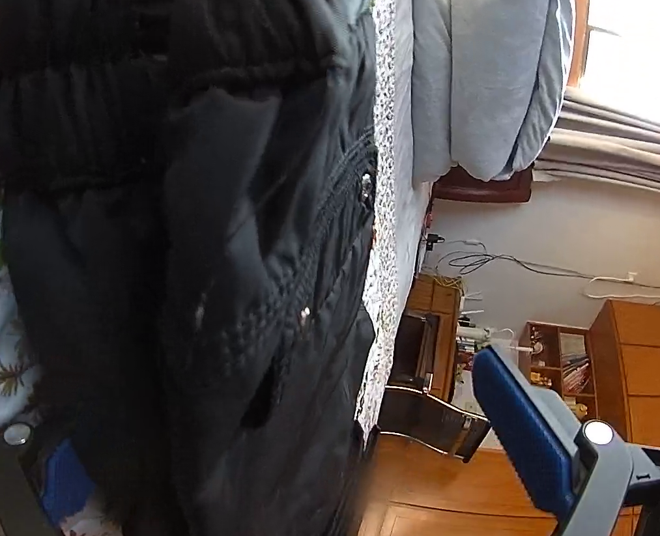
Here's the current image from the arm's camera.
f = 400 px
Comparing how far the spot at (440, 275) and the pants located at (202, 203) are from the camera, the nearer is the pants located at (202, 203).
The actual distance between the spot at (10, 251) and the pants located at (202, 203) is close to 4.5 centimetres.
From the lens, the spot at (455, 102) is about 94.6 centimetres away.
